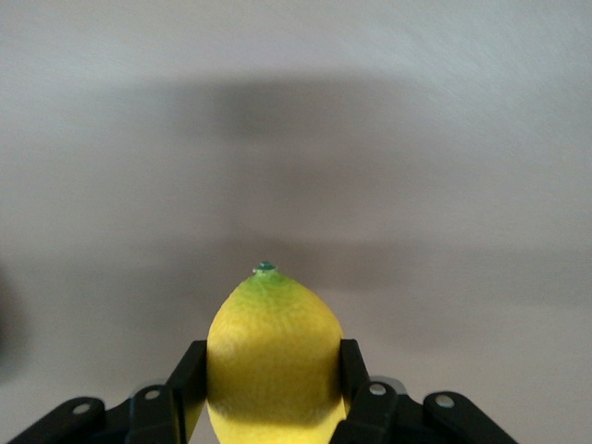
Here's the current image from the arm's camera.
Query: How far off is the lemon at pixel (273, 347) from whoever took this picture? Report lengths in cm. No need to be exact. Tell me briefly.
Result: About 13 centimetres.
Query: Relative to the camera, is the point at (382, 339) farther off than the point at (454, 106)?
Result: Yep
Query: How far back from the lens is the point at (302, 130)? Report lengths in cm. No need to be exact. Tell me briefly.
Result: Depth: 20 centimetres.
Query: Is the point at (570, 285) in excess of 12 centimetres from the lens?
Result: Yep
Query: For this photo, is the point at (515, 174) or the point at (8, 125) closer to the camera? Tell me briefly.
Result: The point at (515, 174) sits closer.
